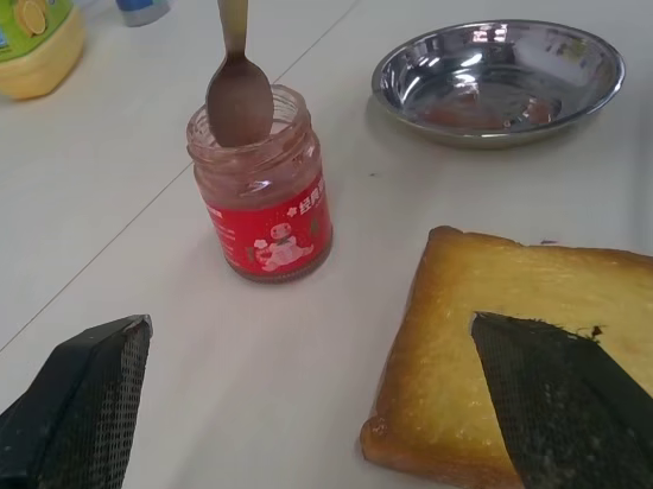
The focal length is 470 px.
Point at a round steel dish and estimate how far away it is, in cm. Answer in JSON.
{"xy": [498, 76], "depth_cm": 31.0}
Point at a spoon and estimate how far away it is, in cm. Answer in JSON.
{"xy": [239, 101], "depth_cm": 18.1}
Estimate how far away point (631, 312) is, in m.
0.16
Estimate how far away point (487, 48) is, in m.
0.32
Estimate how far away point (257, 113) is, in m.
0.19
